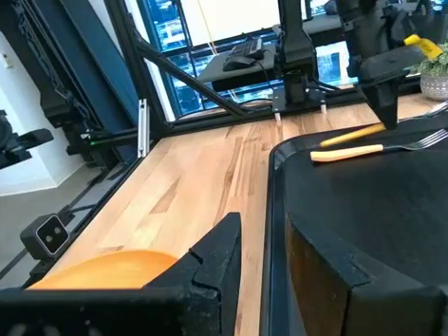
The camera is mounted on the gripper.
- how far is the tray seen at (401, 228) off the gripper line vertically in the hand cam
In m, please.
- Down: 0.119 m
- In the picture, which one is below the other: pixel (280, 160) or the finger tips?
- The finger tips
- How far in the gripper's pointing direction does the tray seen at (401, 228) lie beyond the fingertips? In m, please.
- 0.195 m
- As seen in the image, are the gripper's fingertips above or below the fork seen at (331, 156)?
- Below
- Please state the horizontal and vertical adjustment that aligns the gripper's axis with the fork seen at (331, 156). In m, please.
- Right: 0.139 m; down: 0.094 m
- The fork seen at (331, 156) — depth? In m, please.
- 0.493 m
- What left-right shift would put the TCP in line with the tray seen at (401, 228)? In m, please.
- Right: 0.167 m
